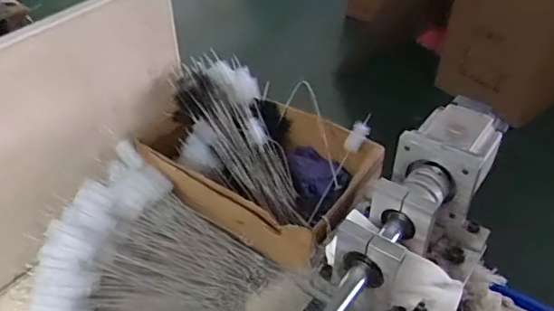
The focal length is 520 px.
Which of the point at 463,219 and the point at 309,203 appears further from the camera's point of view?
the point at 309,203

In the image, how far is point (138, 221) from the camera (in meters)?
0.620

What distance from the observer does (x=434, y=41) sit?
256.6 centimetres

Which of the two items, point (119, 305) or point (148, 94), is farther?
point (148, 94)

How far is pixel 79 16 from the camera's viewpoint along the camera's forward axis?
1.932 feet

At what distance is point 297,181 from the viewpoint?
699 mm

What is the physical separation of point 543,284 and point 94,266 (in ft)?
4.109

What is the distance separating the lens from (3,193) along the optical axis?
1.888 ft

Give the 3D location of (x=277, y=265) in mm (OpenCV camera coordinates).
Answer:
(1, 134, 634)

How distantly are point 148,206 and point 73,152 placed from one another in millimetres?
111

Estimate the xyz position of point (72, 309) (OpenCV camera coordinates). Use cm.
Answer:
(-21.0, 15.9, 53.7)

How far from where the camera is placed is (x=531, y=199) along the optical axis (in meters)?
1.427

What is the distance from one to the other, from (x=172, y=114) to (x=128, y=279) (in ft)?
0.793

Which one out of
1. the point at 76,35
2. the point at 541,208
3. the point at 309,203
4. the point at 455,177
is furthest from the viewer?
the point at 541,208

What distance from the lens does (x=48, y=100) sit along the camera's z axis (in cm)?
59.1

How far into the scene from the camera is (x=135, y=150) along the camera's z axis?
0.656 m

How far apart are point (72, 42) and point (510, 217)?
3.972 feet

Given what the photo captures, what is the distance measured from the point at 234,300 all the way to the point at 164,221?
12.7cm

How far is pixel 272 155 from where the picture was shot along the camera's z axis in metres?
0.698

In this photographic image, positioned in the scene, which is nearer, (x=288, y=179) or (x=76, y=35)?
(x=76, y=35)

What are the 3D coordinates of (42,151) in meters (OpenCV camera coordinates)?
(-0.270, -0.005, 0.602)

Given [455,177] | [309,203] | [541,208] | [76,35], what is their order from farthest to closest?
[541,208] → [309,203] → [76,35] → [455,177]

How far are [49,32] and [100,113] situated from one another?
4.70 inches
